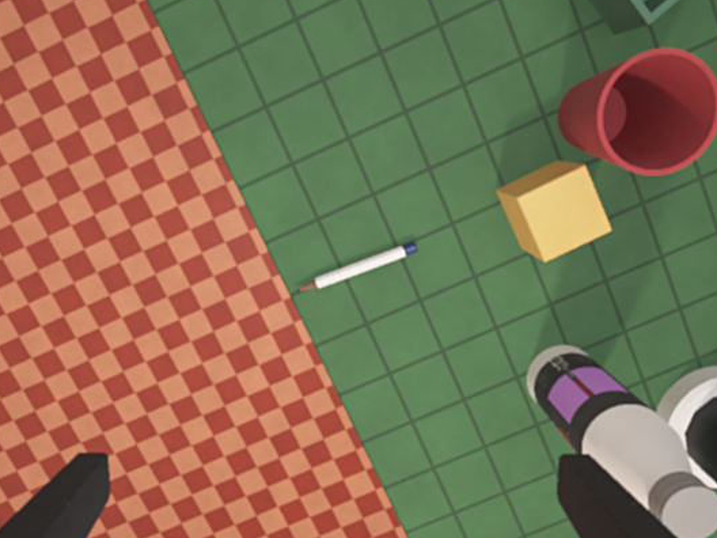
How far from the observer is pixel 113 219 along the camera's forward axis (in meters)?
1.31

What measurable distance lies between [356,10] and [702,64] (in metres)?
0.21

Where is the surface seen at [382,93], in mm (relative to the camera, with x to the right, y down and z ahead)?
(16, -119, 405)

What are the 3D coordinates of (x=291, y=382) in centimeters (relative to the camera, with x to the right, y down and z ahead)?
(-16.1, 26.9, 143.5)

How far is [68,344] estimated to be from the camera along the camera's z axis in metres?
1.38

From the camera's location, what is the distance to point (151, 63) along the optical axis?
124.1 centimetres

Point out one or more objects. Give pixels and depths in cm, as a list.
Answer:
- bottle (623, 439): 34.3 cm
- cup (645, 112): 39.7 cm
- block (554, 209): 38.5 cm
- pencil (360, 266): 42.5 cm

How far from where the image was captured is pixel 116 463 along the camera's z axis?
1.45 meters

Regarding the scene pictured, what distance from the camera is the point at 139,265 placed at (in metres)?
1.34

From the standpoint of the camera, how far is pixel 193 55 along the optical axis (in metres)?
0.39

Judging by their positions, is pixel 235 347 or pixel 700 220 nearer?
pixel 700 220

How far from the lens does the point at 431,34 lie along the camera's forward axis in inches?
15.67

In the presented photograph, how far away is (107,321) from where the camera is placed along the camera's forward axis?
1.37 metres

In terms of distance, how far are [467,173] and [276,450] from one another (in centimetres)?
120.0

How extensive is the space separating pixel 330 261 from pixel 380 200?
0.185 ft

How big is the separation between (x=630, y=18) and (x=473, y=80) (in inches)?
3.92
